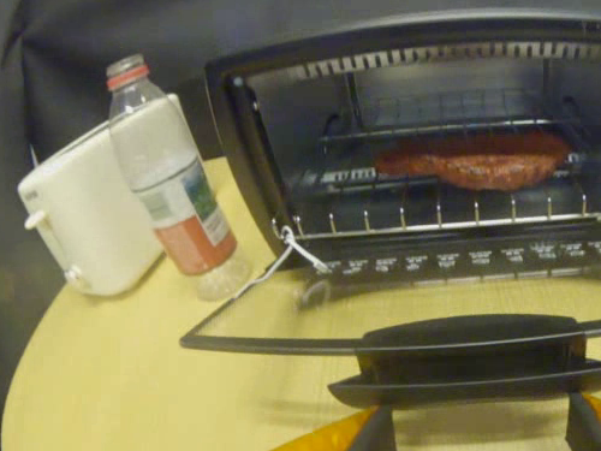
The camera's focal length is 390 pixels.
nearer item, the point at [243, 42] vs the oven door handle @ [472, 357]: the oven door handle @ [472, 357]
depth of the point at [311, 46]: 208 millimetres
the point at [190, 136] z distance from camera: 304 millimetres
